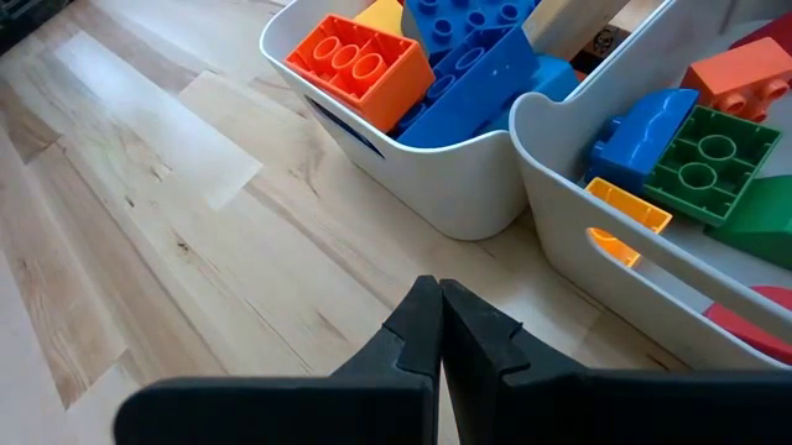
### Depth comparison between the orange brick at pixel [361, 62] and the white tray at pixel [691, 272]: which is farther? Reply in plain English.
As for the orange brick at pixel [361, 62] and the white tray at pixel [691, 272], the farther away is the orange brick.

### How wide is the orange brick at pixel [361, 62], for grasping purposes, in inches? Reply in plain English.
The real-world width of the orange brick at pixel [361, 62] is close to 1.3 in.

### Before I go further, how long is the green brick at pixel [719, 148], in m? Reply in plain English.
End to end, the green brick at pixel [719, 148] spans about 0.046 m.

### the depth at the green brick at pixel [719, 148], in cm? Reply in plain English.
From the lens, the green brick at pixel [719, 148] is about 16.4 cm away.

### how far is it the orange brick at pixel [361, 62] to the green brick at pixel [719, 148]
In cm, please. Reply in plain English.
The actual distance between the orange brick at pixel [361, 62] and the green brick at pixel [719, 148] is close to 15.0 cm.

